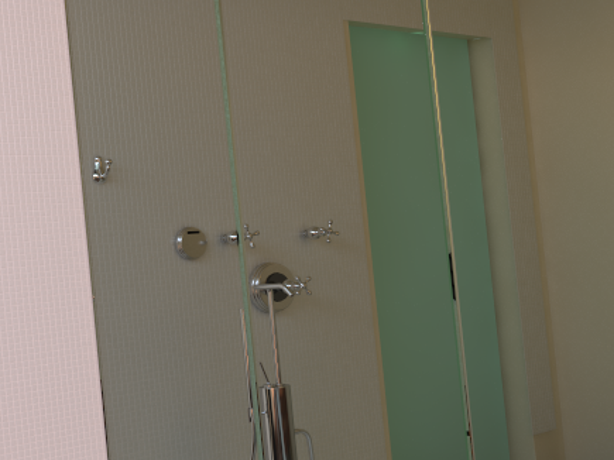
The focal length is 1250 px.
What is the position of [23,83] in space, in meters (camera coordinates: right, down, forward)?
(-0.82, -0.42, 3.65)

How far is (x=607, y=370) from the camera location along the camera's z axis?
2.55 metres

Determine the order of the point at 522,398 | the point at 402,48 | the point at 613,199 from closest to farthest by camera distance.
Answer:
the point at 613,199 < the point at 522,398 < the point at 402,48

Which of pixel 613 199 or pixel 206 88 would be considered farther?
pixel 206 88

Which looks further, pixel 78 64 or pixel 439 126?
pixel 78 64

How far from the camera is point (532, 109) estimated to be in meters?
2.64

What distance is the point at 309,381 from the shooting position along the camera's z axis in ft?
10.3

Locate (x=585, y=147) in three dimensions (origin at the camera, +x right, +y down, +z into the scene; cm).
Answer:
(57, -17, 256)

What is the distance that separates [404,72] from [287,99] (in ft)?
1.25

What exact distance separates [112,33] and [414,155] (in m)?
1.18

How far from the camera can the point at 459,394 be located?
2818mm

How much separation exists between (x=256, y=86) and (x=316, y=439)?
91 cm

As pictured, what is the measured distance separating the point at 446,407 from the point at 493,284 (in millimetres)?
319

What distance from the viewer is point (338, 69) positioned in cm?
303

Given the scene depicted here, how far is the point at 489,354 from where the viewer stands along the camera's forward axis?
9.04ft

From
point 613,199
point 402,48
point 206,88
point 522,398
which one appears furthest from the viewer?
point 206,88

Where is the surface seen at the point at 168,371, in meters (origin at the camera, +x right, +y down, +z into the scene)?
(-0.39, 0.40, 3.52)

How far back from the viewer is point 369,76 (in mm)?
2956

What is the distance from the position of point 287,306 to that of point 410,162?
0.54 metres

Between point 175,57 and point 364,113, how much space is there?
71cm

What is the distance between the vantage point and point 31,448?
3566 millimetres

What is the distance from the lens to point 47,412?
11.8 ft

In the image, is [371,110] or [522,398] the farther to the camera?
[371,110]
